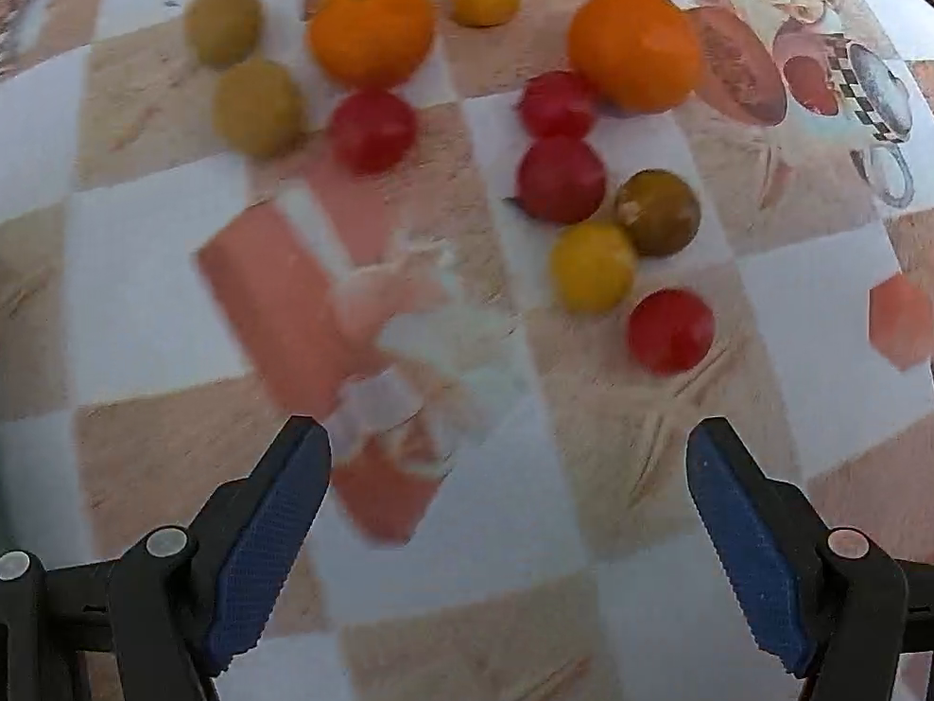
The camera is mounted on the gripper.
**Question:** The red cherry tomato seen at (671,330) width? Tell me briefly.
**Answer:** The real width of the red cherry tomato seen at (671,330) is roughly 0.8 inches.

